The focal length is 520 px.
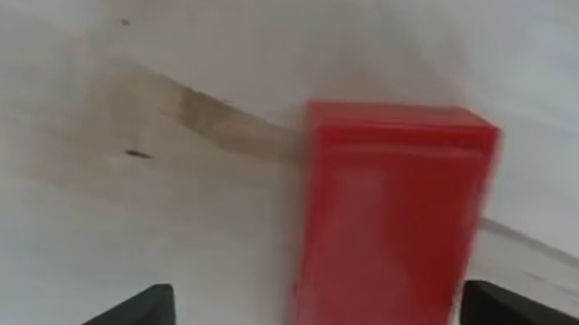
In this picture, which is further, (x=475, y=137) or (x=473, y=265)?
(x=473, y=265)

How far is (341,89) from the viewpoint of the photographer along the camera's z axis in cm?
11.1

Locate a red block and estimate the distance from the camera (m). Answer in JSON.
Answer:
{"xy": [391, 243], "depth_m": 0.105}

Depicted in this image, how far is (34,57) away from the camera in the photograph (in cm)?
10.0

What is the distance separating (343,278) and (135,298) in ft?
0.139

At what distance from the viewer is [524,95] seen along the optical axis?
117 millimetres

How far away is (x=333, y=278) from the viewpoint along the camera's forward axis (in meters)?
0.107

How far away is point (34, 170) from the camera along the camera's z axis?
108 mm

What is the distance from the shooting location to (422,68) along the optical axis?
0.366ft

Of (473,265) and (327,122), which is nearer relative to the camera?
(327,122)

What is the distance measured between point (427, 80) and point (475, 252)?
0.048 metres

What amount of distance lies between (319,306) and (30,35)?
0.079 meters

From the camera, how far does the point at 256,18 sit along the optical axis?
103mm

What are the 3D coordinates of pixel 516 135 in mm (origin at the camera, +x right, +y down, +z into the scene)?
(52, -6, 120)

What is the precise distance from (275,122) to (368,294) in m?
0.042

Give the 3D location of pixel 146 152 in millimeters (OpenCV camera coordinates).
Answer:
(-31, -2, 110)

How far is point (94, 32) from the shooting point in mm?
100

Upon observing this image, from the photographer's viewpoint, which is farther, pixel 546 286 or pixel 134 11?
pixel 546 286
